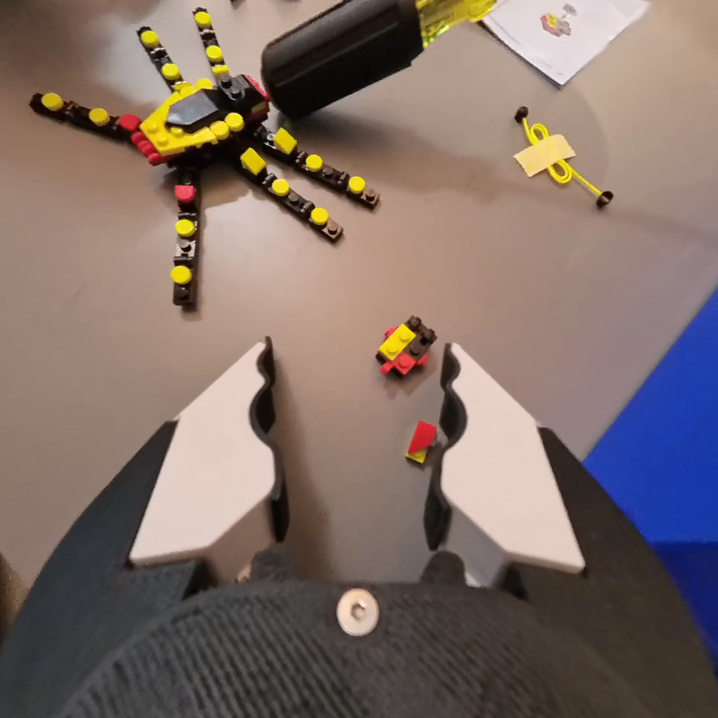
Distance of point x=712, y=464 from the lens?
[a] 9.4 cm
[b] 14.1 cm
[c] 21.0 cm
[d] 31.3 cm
[a]
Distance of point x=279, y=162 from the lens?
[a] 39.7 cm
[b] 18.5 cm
[b]
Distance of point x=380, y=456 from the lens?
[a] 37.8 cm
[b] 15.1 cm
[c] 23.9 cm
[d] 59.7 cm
[b]
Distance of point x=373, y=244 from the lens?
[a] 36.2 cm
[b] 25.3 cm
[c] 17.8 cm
[c]
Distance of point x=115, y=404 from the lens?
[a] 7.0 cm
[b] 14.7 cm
[b]
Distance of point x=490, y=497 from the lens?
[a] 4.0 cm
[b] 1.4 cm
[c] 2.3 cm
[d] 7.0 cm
[d]
